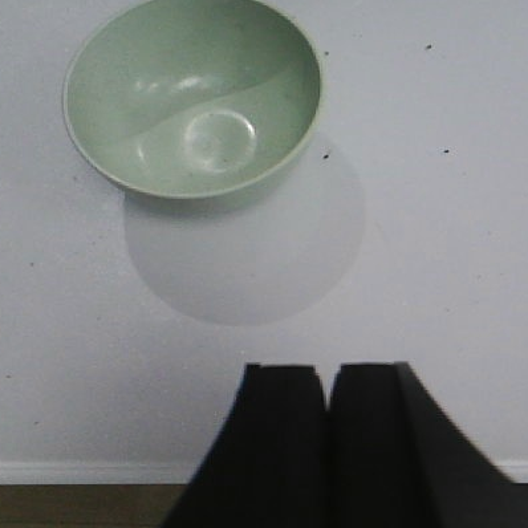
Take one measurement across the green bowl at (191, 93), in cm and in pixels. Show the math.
True size ≈ 13.4 cm
Opposite edges: (64, 95), (320, 95)
Size in the image = 320 − 64 = 256 px
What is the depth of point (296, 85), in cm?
38.1
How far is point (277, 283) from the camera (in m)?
0.353
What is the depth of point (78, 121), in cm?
34.5
